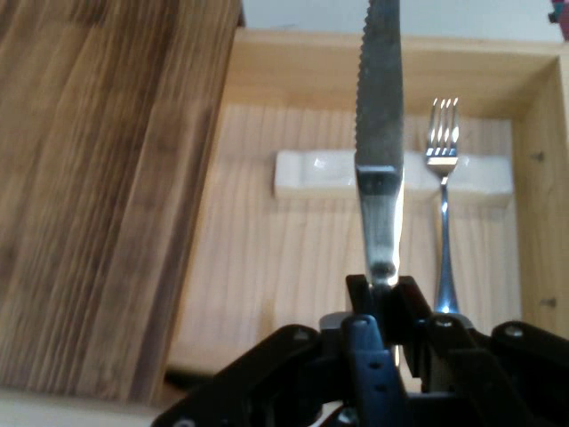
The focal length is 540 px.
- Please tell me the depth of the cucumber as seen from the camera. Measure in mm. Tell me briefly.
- I don't see the cucumber anywhere in the frame.
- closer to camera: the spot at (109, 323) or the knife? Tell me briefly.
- Closer: the knife
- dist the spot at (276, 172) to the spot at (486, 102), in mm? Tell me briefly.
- roughly 207 mm
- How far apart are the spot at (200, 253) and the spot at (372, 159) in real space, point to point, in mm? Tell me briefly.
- About 354 mm.
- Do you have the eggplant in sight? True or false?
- false
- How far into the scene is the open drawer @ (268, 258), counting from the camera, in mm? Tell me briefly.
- Roughly 484 mm from the viewpoint.
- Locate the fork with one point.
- (442, 204)
